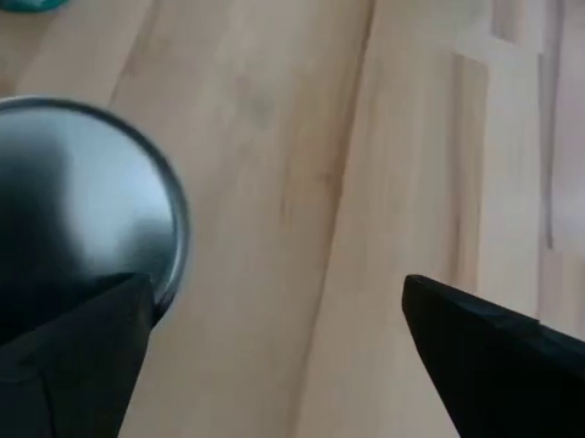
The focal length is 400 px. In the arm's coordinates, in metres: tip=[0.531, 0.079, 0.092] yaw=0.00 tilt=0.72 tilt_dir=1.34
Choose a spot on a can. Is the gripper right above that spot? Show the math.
Can: pixel (32, 207)
Going straight down, the gripper lands at: (230, 318)
Gap right in the image ~ -0.069 m
Gap up in the image ~ 0.019 m
Image right, in the arm's axes = (cos(yaw), sin(yaw)) = (cos(0.00), sin(0.00)) = (1.000, 0.000)
Image up, in the arm's axes = (-sin(yaw), cos(yaw)) = (0.000, 1.000)
Move = gap right * image right + gap up * image up = -0.069 * (1.000, 0.000) + 0.019 * (0.000, 1.000) = (-0.069, 0.019) m
Target = tip + move = (0.531, 0.079) + (-0.069, 0.019) = (0.462, 0.098) m
Distance to move = sqrt((-0.069)**2 + 0.019**2) = 0.072 m
Lined up (within 0.02 m)? 0.072 >= 0.02, so no
